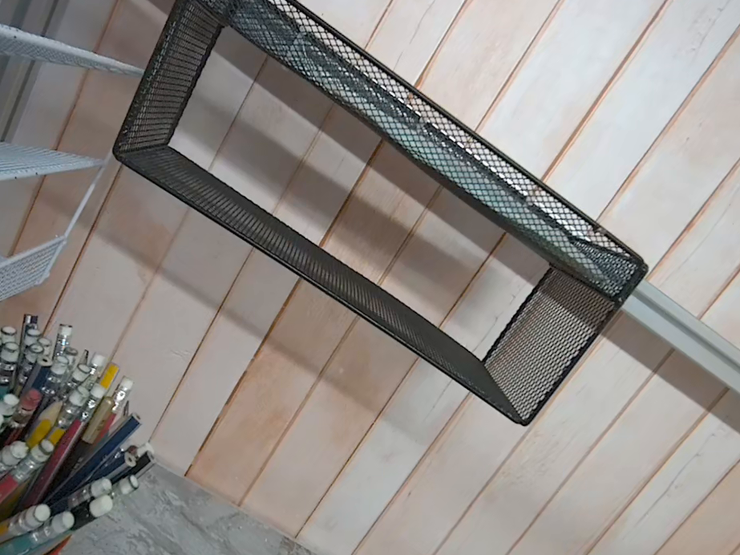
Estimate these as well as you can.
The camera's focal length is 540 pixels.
Depth reading at pixel x=325, y=184?
About 484 mm
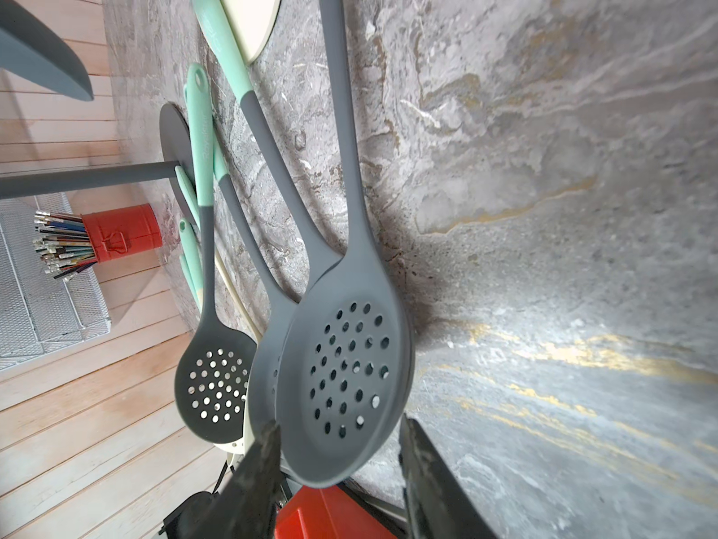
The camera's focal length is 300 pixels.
Depth reading at pixel x=242, y=94?
About 207 mm
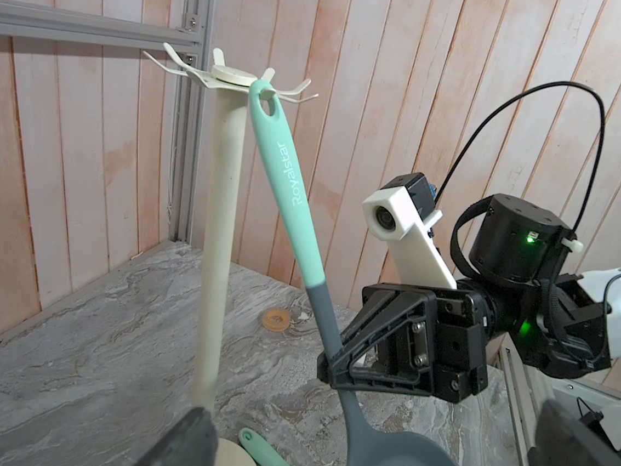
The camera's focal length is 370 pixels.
Depth reading at pixel x=357, y=357?
About 232 mm
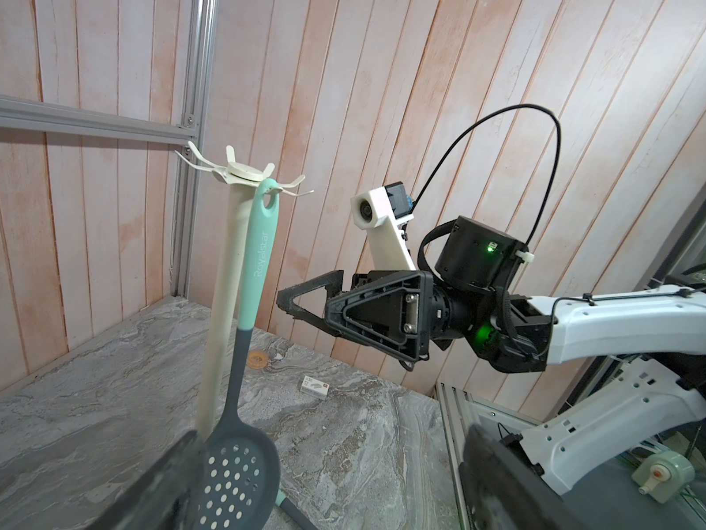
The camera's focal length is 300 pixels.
Depth reading at pixel x=93, y=475?
About 352 mm
